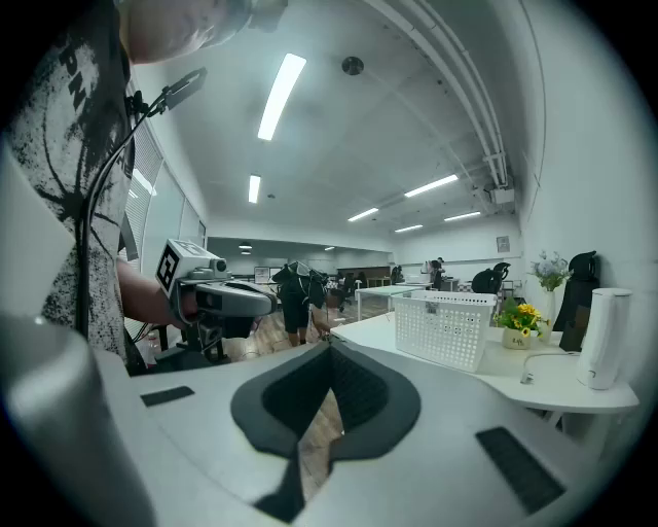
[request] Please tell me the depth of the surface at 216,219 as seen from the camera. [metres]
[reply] Approximately 4.045 metres.
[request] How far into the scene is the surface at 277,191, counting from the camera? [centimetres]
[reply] About 460.3 centimetres.
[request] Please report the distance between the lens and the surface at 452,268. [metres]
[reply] Somewhere near 5.428 metres.
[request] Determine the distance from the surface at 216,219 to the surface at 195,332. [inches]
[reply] The distance is about 209.3 inches.
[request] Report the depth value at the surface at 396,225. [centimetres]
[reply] Around 683.0 centimetres.
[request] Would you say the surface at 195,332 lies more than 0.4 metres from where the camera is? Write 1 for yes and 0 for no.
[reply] 0
